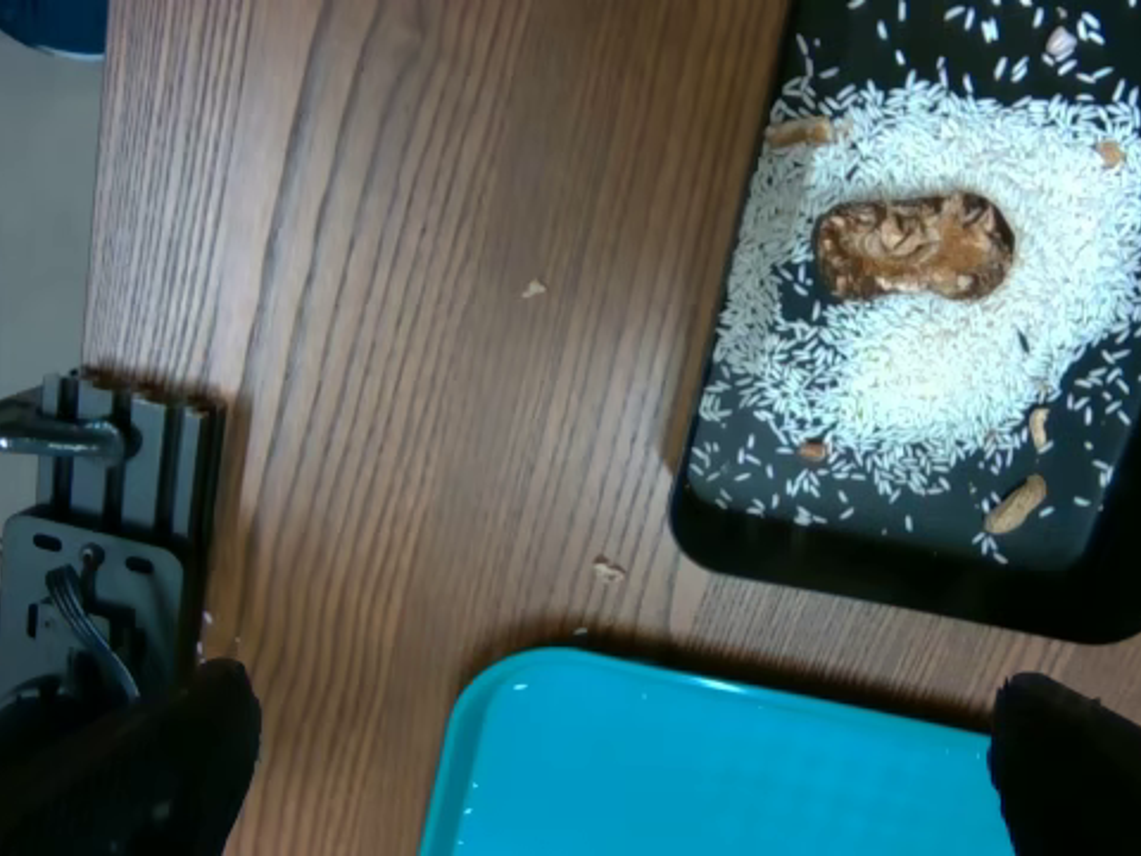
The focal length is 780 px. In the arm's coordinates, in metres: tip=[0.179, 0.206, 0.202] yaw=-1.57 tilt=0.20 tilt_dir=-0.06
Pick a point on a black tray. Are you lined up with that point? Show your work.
Black tray: at (1082, 590)
Spot straight below the gripper: (619, 378)
Error right in the picture ≈ 0.186 m
Error up in the picture ≈ -0.082 m
Picture right, in the arm's axes = (cos(yaw), sin(yaw)) = (cos(-1.57), sin(-1.57)) = (0.001, -1.000)
Picture up, in the arm's axes = (-sin(yaw), cos(yaw)) = (1.000, 0.001)
Move = error right * picture right + error up * picture up = 0.186 * (0.001, -1.000) + (-0.082) * (1.000, 0.001) = (-0.082, -0.186) m
Goal = tip + move = (0.179, 0.206) + (-0.082, -0.186) = (0.097, 0.020) m
Distance to move = sqrt((-0.082)^2 + (-0.186)^2) = 0.203 m
Lined up (within 0.02 m)? 0.203 >= 0.02, so no
